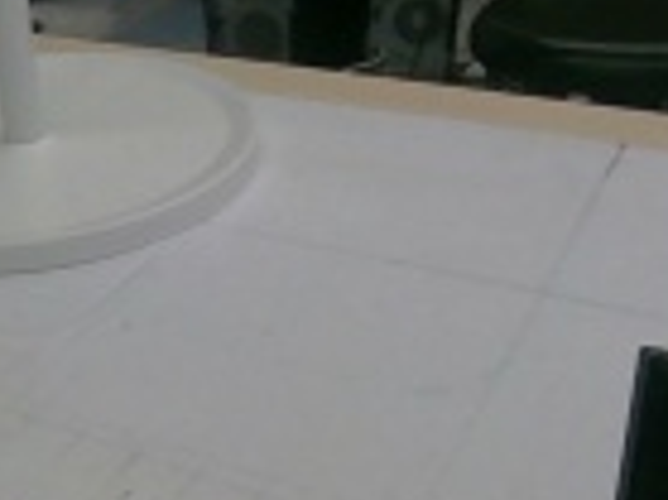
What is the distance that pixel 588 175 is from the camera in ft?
1.493

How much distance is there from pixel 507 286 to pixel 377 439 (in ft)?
0.318

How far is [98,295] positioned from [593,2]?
1.094 meters

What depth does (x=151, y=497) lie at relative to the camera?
0.276 meters

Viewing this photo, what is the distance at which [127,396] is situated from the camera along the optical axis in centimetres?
31.5

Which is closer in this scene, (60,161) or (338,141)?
(60,161)

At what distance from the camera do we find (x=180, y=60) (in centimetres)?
57.9

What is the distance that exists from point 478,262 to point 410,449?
0.362 ft

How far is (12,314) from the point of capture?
353mm

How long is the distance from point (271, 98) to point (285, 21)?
4.282 feet

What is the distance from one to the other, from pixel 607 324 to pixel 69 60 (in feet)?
1.054

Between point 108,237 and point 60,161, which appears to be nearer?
point 108,237

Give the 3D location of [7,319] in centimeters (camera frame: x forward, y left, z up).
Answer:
(35.1, 11.3, -2.4)

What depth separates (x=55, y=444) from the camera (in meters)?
0.294

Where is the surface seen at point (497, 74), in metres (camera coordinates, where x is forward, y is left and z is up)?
(1.297, -0.179, 0.198)

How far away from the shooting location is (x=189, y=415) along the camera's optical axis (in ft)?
1.012

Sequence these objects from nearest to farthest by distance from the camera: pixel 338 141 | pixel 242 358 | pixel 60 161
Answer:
pixel 242 358, pixel 60 161, pixel 338 141

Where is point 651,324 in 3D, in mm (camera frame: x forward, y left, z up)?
(359, -99, -25)

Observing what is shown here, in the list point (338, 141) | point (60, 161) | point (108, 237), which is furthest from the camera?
point (338, 141)

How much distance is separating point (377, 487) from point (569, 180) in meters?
0.204

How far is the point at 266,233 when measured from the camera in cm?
41.0

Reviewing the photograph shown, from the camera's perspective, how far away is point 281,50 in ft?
5.974
